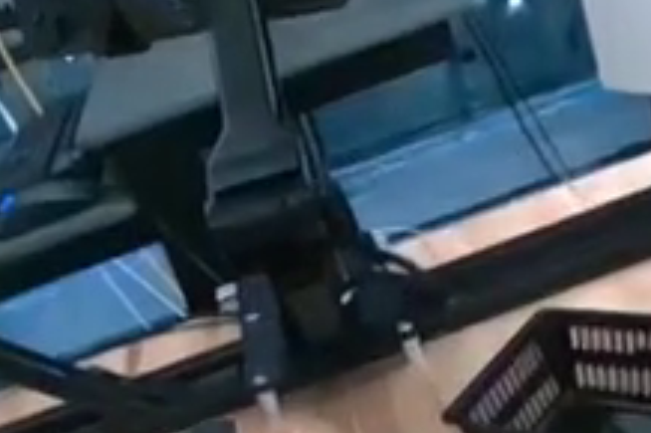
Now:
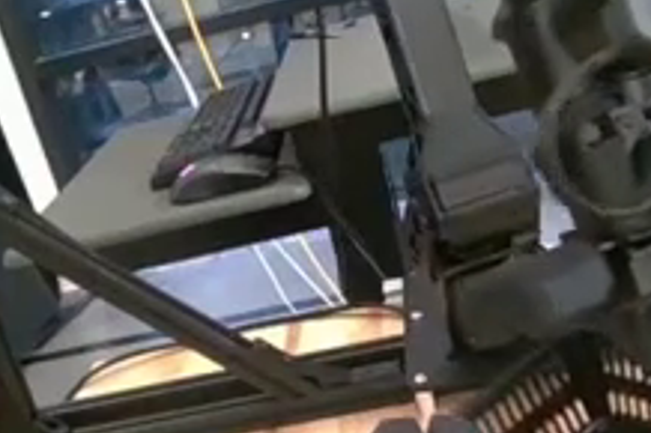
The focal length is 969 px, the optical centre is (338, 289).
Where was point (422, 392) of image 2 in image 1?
[263, 393]
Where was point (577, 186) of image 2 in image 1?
moved
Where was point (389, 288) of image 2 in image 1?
[224, 294]
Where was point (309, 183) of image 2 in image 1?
[134, 200]
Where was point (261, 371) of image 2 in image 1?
[97, 398]
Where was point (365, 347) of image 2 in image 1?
[205, 357]
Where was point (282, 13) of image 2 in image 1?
hidden
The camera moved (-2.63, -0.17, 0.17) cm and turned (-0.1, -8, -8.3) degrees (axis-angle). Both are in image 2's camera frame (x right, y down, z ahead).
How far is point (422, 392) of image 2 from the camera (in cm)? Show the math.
Same point in image 1: (263, 393)
Lens distortion: small
Without the rotation = (263, 393) rotated by (0.1, 8, 8.3) degrees = (384, 389)
Disparity in x = 384 − 422 = -38 px
Pixels from centre = 384 − 338 = 46 px
Depth = (focal length × move right − pixels from centre × move ahead) / disparity = (969 × (-2.63) − 46 × 0.17) / (-38) = (-2548.47 − 7.82) / (-38) = -2556.29 / (-38) = 67.3 cm
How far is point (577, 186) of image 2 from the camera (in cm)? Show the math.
Same point in image 1: it moved, so can't triangulate
Depth by eye ≈ 40.6 cm
